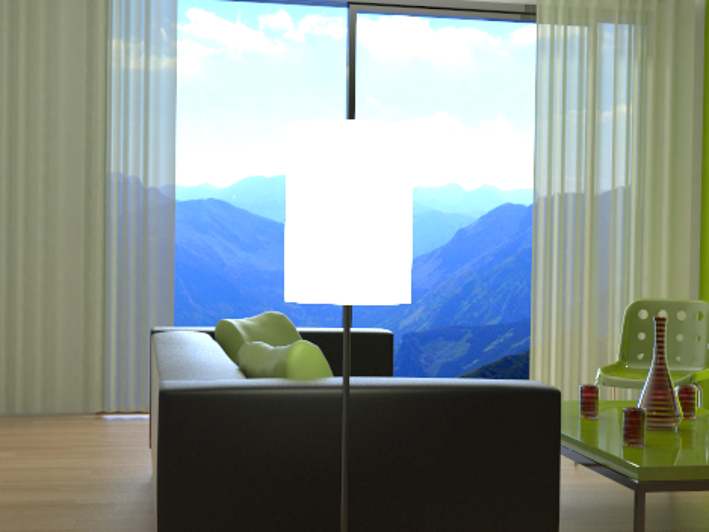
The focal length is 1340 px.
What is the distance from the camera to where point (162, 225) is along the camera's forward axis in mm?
7698

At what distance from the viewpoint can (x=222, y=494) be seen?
324cm

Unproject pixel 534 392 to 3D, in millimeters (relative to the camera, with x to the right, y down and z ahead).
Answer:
(456, 320, 3372)

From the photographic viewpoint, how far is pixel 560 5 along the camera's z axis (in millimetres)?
8043

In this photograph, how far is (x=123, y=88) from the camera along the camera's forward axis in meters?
7.68

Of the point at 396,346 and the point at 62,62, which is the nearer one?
the point at 62,62

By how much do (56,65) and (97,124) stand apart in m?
0.39

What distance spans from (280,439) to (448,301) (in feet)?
36.3

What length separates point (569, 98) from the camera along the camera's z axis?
8.08 metres

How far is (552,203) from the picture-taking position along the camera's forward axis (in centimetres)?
808

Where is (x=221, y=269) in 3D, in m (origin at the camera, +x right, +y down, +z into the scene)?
(-1.37, 0.04, 14.04)

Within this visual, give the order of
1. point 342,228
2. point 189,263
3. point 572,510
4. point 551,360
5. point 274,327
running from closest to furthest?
point 342,228
point 572,510
point 274,327
point 551,360
point 189,263

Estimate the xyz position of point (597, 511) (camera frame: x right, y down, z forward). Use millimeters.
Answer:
(911, 920, 4955)

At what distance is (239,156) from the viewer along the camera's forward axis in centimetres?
1406

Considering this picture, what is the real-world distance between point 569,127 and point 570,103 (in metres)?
0.15

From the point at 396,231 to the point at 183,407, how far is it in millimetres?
711

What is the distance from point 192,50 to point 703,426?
10023mm

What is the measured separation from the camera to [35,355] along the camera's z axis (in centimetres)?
758

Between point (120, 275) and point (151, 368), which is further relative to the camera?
point (120, 275)

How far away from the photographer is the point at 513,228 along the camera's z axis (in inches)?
557

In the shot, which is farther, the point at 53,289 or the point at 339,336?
the point at 53,289

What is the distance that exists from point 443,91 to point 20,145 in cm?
734

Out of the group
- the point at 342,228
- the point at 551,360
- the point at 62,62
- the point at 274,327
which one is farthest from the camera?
the point at 551,360
